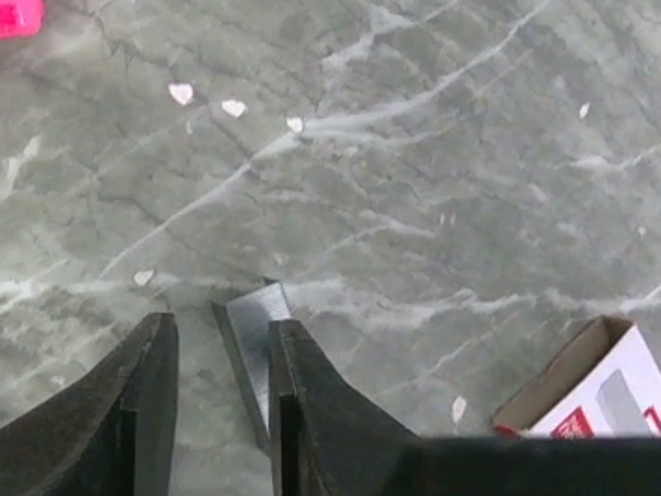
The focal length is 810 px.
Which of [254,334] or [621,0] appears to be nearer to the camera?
[254,334]

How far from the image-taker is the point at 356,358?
0.562 ft

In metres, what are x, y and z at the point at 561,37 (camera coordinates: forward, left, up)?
(0.189, -0.052, 0.048)

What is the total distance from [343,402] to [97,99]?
0.076m

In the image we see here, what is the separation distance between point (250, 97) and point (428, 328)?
0.064 meters

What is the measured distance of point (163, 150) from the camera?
0.149m

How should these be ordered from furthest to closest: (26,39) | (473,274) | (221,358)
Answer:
(473,274) → (221,358) → (26,39)

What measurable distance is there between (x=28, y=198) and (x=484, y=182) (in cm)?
9.8

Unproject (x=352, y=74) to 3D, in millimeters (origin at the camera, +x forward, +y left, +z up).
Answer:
(165, -4, 35)

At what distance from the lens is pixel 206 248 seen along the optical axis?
6.07 inches

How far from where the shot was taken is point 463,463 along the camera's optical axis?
0.035 m

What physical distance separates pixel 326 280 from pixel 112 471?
0.082 metres

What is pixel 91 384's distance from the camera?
10.7cm

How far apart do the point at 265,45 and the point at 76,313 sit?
0.063m

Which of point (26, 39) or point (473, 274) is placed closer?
point (26, 39)

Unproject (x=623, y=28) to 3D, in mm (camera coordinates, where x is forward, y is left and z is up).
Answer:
(197, -69, 52)

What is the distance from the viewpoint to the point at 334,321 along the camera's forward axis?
0.168 m

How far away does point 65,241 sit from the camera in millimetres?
142

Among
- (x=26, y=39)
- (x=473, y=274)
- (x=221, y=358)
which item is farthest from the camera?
(x=473, y=274)

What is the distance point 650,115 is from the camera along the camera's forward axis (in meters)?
0.203

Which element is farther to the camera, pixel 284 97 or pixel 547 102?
pixel 547 102

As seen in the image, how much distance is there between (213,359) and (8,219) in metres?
0.048

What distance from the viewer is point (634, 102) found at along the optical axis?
20.0 cm
